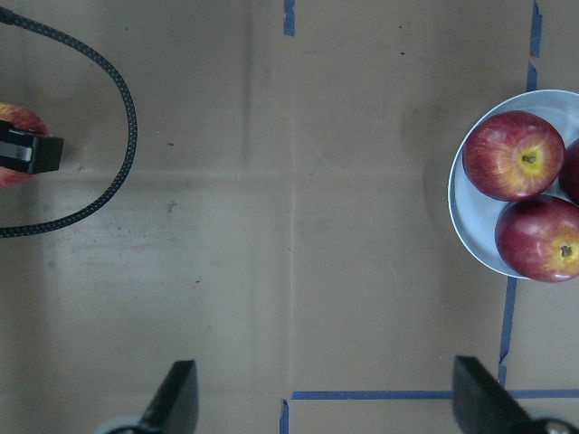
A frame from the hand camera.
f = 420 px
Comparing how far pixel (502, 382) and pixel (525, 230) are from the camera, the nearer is pixel (525, 230).
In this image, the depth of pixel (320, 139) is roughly 40.7 centimetres.
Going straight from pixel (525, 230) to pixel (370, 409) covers 24.9 centimetres.
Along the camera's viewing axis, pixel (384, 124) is 40.6 centimetres out.
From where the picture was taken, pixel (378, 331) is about 44.2 centimetres away.
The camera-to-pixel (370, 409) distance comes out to 45.6 centimetres.
